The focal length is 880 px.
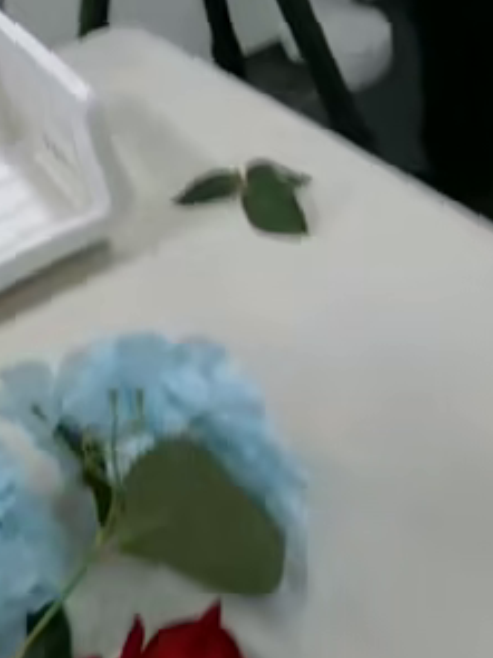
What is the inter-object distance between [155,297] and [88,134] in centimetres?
13.0

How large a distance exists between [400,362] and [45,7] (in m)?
1.930

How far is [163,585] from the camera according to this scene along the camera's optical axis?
455mm

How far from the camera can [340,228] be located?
0.663 m

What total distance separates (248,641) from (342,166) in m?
0.428

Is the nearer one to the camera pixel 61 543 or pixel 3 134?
pixel 61 543

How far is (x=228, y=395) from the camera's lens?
1.397 ft

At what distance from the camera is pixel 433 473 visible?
472 millimetres

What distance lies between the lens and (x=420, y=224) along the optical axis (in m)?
0.645

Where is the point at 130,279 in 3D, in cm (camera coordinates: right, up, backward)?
(-8.7, 3.6, -67.6)

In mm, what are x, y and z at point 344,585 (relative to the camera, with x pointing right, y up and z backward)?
(50, -129, -430)

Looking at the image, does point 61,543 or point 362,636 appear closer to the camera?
point 362,636

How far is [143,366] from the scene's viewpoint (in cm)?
44.1

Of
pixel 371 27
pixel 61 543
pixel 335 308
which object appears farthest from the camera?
pixel 371 27

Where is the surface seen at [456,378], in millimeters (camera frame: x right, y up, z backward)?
(125, -30, -523)

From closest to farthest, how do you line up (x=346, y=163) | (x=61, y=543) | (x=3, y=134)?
1. (x=61, y=543)
2. (x=346, y=163)
3. (x=3, y=134)

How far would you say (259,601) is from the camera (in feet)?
1.425

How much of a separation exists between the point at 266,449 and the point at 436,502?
10.1 centimetres

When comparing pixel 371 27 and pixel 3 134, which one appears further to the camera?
pixel 371 27

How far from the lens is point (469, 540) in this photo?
0.434m

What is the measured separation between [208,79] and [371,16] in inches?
69.81

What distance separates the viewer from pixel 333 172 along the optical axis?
724 mm

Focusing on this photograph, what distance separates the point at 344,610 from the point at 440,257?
0.920ft
